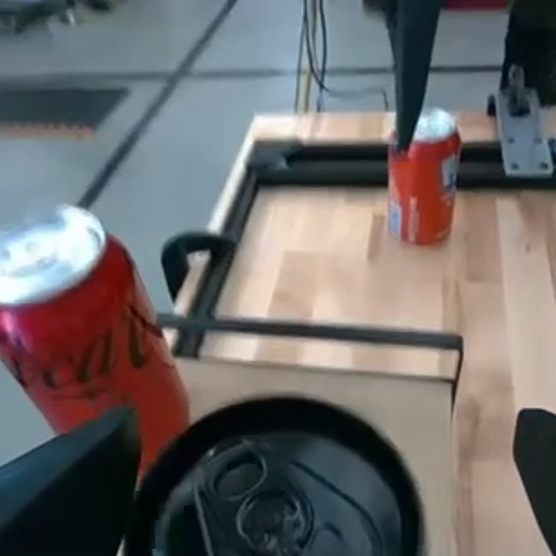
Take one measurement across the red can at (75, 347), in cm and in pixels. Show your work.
Real size ≈ 6.1 cm
Endpoints: (23, 388), (147, 294)
Apparent size = √((147 − 23)² + (388 − 294)²) = 156 px
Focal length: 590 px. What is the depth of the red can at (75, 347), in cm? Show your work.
Distance = focal length × real size ÷ apparent size = 590 × 6.1 ÷ 156 = 23.1 cm
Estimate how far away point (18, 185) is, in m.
2.406
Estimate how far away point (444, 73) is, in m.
2.537
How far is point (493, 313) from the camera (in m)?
0.530
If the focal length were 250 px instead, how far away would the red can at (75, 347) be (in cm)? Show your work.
Distance = focal length × real size ÷ apparent size = 250 × 6.1 ÷ 156 = 9.8 cm
